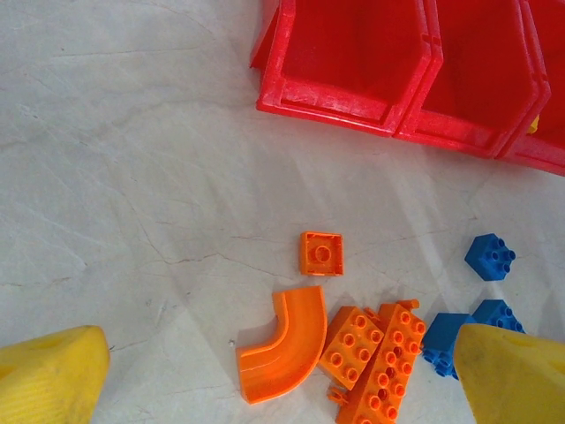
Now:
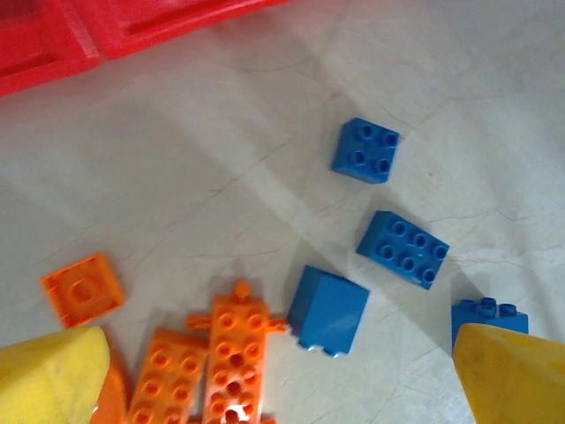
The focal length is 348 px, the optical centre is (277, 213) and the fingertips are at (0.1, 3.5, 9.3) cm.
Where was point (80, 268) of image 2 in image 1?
[326, 239]
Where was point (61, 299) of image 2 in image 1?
[308, 251]
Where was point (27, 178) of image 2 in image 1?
[308, 173]
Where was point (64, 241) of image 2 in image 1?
[313, 219]
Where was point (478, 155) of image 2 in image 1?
[542, 295]
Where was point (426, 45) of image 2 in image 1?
[524, 217]
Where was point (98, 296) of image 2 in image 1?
[327, 262]
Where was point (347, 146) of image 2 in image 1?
[485, 247]
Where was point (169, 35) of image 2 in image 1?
[425, 142]
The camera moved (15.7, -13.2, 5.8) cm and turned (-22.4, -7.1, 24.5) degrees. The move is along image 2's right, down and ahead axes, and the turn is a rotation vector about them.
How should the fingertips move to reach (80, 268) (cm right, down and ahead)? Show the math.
Same point in image 1: (326, 239)
Lens distortion: small
Without the rotation = (326, 239) rotated by (22.4, 7.1, -24.5) degrees = (351, 67)
Disparity in x = 351 - 80 = 271 px
Pixels from centre = 351 - 277 = 74 px
Depth = (focal length × move right - pixels from centre × move ahead) / disparity = (348 × 15.7 - 74 × 5.8) / 271 = (5463.6 - 429.2) / 271 = 5034.4 / 271 = 18.6 cm
Right of the camera = (x - centre x) × depth / focal length = (80 - 277) × 18.6 / 348 = -10.5 cm
Down from the camera = (y - centre y) × depth / focal length = (268 - 213) × 18.6 / 348 = 2.9 cm
Offset = (right, down, depth) - fingertips = (-10.5, 2.9, 18.6) - (0.1, 3.5, 9.3) = (-10.6, -0.6, 9.3) cm
If I closed now, would that point be between the fingertips? no
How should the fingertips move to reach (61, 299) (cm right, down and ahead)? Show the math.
Same point in image 1: (308, 251)
Lens distortion: small
Without the rotation = (308, 251) rotated by (22.4, 7.1, -24.5) degrees = (337, 88)
Disparity in x = 337 - 61 = 276 px
Pixels from centre = 337 - 277 = 60 px
Depth = (focal length × move right - pixels from centre × move ahead) / disparity = (348 × 15.7 - 60 × 5.8) / 276 = (5463.6 - 348) / 276 = 5115.6 / 276 = 18.5 cm
Right of the camera = (x - centre x) × depth / focal length = (61 - 277) × 18.5 / 348 = -11.5 cm
Down from the camera = (y - centre y) × depth / focal length = (299 - 213) × 18.5 / 348 = 4.6 cm
Offset = (right, down, depth) - fingertips = (-11.5, 4.6, 18.5) - (0.1, 3.5, 9.3) = (-11.6, 1.1, 9.2) cm
If I closed now, would that point be between the fingertips? no
